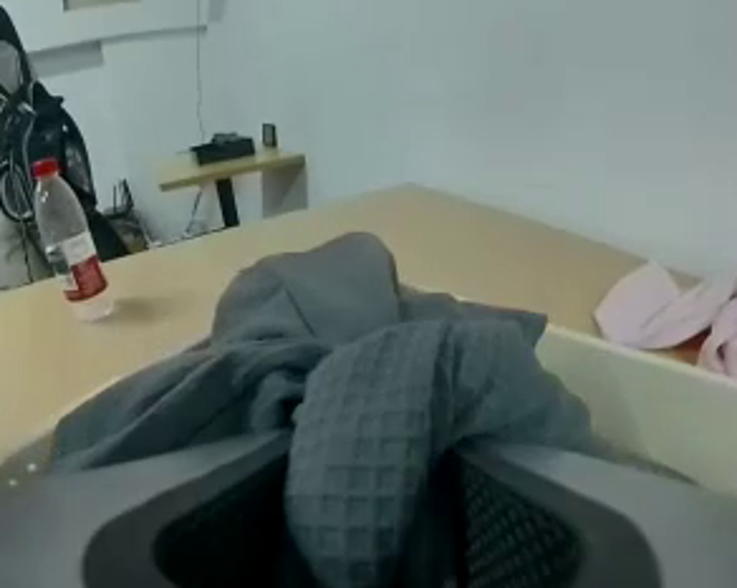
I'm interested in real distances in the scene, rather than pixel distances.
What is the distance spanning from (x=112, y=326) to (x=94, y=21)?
2.380 metres

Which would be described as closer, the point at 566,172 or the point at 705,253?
the point at 705,253

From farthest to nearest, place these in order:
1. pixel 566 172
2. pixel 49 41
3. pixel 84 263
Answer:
1. pixel 49 41
2. pixel 566 172
3. pixel 84 263

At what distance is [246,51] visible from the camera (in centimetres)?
174.9

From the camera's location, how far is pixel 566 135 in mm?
607

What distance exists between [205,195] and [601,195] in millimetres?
2591

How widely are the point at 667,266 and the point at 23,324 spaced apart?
1051mm

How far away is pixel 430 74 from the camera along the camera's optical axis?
0.822 metres

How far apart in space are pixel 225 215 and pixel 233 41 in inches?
42.39

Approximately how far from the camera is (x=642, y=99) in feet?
1.546

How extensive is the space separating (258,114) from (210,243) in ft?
4.808

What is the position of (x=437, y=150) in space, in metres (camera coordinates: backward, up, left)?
(-0.906, 0.361, -0.177)

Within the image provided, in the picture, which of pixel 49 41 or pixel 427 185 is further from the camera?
pixel 49 41

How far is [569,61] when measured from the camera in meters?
0.541

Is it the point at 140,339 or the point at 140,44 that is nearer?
the point at 140,339

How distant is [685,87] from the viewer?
409mm

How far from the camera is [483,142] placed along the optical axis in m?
0.778

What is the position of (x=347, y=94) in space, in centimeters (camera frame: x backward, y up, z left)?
(-114.4, 65.6, 7.2)

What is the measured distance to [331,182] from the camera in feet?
4.741

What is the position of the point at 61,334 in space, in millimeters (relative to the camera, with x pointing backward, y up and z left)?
(-471, -72, 443)

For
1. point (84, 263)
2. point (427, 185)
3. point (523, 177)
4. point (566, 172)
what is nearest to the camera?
point (84, 263)

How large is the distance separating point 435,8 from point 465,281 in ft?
2.178

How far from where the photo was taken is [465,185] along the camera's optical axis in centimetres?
86.7
